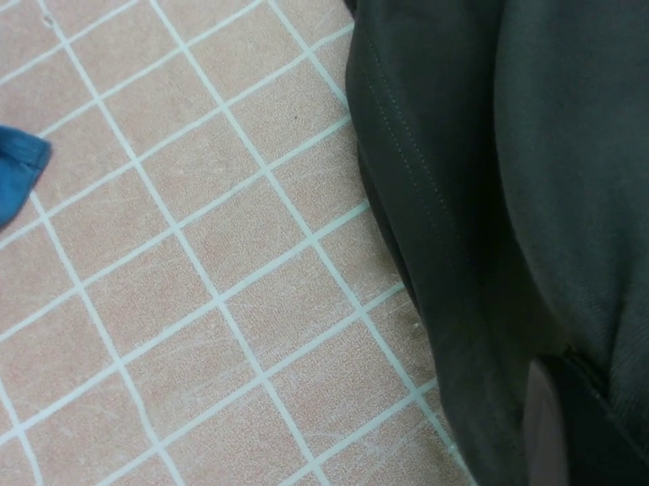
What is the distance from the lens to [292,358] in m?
0.253

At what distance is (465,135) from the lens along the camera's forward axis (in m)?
0.234

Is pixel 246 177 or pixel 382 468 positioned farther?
pixel 246 177

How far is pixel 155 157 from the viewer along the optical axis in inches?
11.49

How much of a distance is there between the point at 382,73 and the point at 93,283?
0.511 feet

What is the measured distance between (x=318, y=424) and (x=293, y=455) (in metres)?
0.015

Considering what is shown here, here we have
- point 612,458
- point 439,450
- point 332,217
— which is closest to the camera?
point 612,458

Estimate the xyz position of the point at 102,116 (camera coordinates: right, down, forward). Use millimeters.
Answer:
(-107, -61, 303)

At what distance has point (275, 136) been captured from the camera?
0.287 m

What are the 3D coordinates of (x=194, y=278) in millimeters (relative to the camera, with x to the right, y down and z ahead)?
(-57, 16, 270)

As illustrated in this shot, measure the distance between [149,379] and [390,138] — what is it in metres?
0.142

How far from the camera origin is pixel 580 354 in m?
0.119

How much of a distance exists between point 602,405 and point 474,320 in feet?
0.416

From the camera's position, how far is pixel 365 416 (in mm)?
242

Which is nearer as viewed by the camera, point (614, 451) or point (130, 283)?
point (614, 451)

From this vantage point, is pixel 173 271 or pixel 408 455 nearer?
pixel 408 455

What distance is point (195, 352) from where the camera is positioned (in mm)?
260

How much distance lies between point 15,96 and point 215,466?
20.8 centimetres

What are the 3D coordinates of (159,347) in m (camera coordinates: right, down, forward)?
(-0.070, 0.045, 0.263)

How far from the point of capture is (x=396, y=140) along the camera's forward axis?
242 millimetres

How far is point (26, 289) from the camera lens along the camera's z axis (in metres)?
0.280

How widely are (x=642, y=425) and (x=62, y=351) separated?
24.0 centimetres

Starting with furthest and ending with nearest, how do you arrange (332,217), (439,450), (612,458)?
(332,217)
(439,450)
(612,458)
